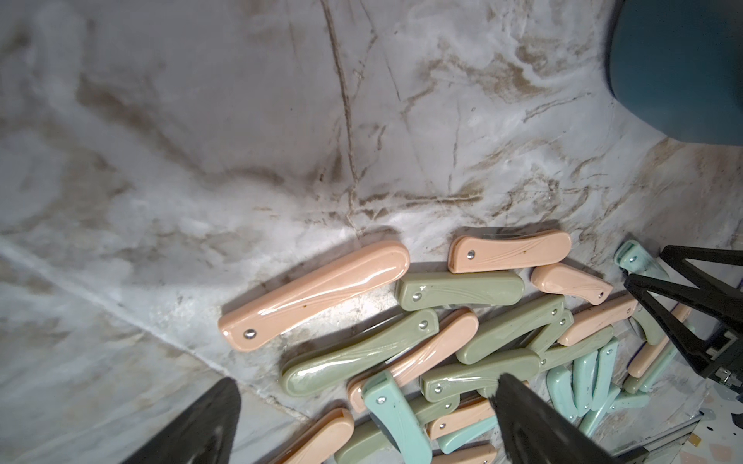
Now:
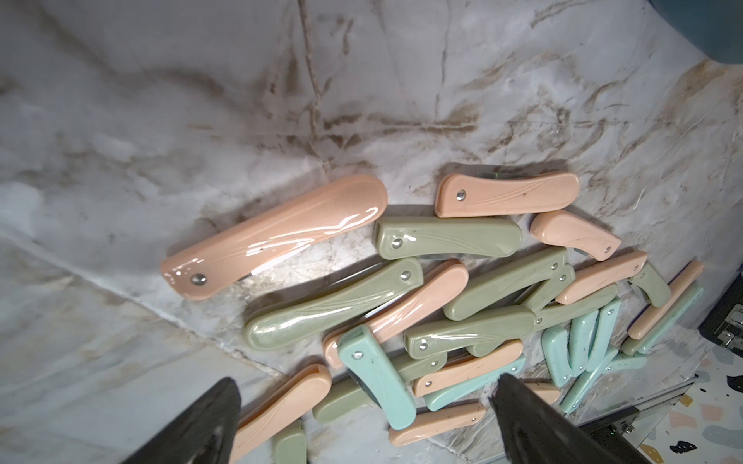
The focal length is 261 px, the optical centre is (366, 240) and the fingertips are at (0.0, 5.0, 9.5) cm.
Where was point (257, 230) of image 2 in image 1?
[301, 290]
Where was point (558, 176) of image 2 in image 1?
[552, 235]
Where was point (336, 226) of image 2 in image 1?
[365, 284]
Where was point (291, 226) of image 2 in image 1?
[328, 286]
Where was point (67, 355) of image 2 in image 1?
[125, 403]
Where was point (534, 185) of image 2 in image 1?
[532, 244]
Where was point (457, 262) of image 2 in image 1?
[468, 311]
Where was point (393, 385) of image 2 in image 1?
[412, 428]
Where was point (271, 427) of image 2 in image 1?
out of view
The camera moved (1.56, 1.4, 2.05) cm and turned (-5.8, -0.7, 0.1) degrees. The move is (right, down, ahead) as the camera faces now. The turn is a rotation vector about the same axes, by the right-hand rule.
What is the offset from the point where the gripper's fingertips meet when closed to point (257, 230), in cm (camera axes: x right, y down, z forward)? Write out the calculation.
In image 1: (301, 290)
Lens distortion: small
Without the rotation = (301, 290) rotated by (5.8, 0.7, -0.1) degrees = (305, 263)
Shift in x = 305 − 257 = 48 px
Pixels from centre = 305 − 366 = -61 px
Depth = (focal length × move right − pixels from centre × move ahead) / shift = (261 × 1.56 − (-61) × 2.05) / 48 = (407.16 − (-125.05)) / 48 = 532.21 / 48 = 11.1 cm
Right of the camera = (x − centre x) × depth / focal length = (257 − 366) × 11.1 / 261 = -4.6 cm
Down from the camera = (y − centre y) × depth / focal length = (230 − 240) × 11.1 / 261 = -0.4 cm
From the fingertips = (right, down, depth) − fingertips = (-4.6, -0.4, 11.1) − (0.0, 5.0, 9.5) = (-4.6, -5.4, 1.6) cm
Between the fingers? no
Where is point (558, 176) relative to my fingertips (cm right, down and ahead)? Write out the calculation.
In image 1: (552, 235)
Lens distortion: small, but non-square pixels can throw off triangulation
Depth ≈ 15.2 cm
Right of the camera ≈ 11.2 cm
Down from the camera ≈ -3.5 cm
From the fingertips = (right, down, depth) − fingertips = (11.2, -3.5, 15.2) − (0.0, 5.0, 9.5) = (11.2, -8.5, 5.7) cm
Between the fingers? no
